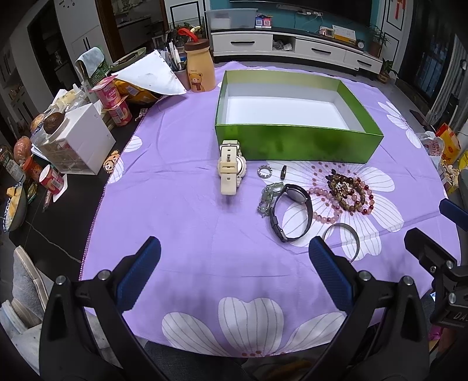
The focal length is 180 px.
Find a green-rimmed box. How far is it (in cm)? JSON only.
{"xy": [281, 115], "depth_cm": 34.7}
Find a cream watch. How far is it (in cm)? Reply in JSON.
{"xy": [231, 163], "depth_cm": 21.5}
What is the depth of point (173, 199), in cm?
25.5
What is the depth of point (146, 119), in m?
0.372
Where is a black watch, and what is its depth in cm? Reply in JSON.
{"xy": [293, 191], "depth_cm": 23.1}
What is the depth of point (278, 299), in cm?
17.7
